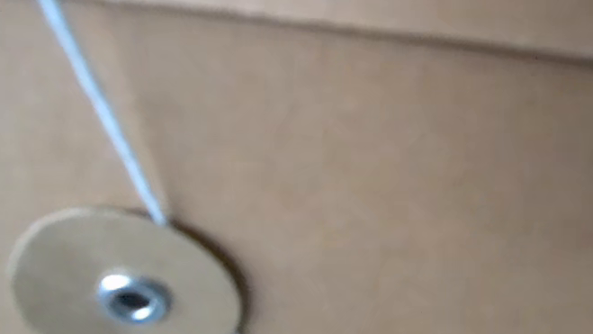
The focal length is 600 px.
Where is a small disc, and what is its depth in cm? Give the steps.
Position in the image: (124, 290)
Edge pixels: (9, 277), (239, 295)
Size in pixels = √((239 − 9)² + (295 − 277)²) = 231 px
Physical size ≈ 2.9 cm
Depth = focal length × physical size / size in pixels = 600 × 2.9 / 231 = 7.5 cm
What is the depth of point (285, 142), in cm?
6.1
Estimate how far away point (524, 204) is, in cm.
6.2
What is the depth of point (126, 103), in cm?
6.0
